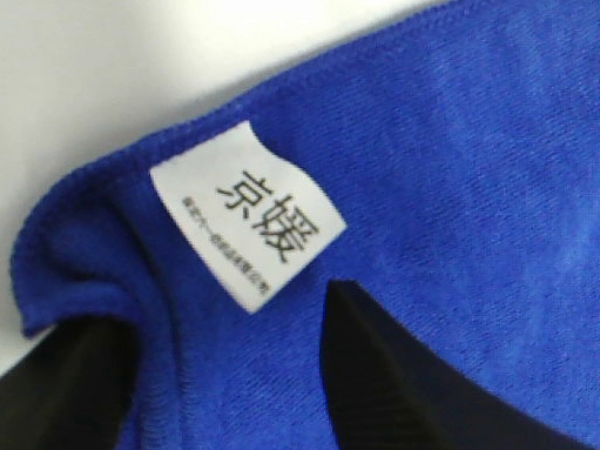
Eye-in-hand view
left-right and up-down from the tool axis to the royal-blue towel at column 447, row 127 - right: 2.2 in, up: 1.3 in
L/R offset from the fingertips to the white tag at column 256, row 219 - right: 0.3 in
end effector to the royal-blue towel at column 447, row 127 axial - 1.3 in
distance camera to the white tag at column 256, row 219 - 4.5 in
